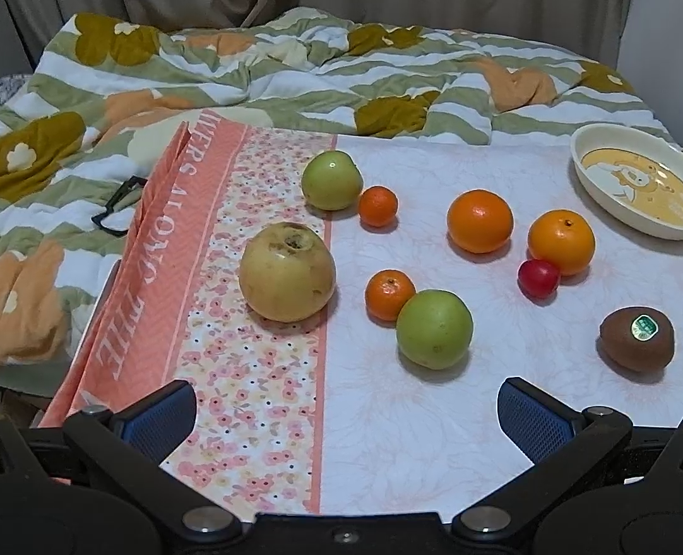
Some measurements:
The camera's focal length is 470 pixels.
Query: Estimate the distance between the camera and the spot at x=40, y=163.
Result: 83.3 centimeters
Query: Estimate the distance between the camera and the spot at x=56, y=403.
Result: 24.8 centimeters
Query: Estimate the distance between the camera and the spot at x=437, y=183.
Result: 46.4 centimeters
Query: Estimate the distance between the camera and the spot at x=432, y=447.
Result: 28.1 centimeters
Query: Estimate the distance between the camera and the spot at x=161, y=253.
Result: 40.5 centimeters
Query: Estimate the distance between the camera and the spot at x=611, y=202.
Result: 40.7 centimeters
